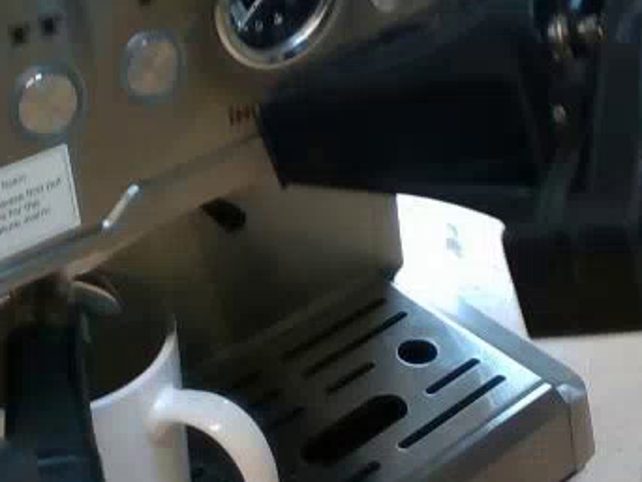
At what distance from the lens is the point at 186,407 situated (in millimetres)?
380

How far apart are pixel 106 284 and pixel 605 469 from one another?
0.275 m

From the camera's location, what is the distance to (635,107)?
17.8cm

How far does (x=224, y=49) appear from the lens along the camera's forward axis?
30.5cm

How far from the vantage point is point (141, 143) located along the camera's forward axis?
29.9cm

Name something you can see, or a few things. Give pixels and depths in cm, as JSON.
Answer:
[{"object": "white mug", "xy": [139, 449], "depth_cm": 38.6}]

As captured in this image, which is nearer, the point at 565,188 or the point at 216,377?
the point at 565,188

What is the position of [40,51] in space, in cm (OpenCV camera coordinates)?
(-6.5, -4.4, 26.7)

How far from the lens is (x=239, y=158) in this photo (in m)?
0.325

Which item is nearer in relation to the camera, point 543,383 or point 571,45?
point 571,45

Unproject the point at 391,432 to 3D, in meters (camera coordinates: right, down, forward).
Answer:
(0.030, 0.082, 0.485)

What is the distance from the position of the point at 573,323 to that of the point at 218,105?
0.162m

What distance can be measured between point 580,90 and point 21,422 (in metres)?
0.166

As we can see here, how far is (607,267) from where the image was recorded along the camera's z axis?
0.165m

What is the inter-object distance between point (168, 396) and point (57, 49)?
0.494 feet

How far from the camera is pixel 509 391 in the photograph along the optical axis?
505 mm

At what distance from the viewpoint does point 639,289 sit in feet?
0.543

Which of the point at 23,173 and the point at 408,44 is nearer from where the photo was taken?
the point at 408,44
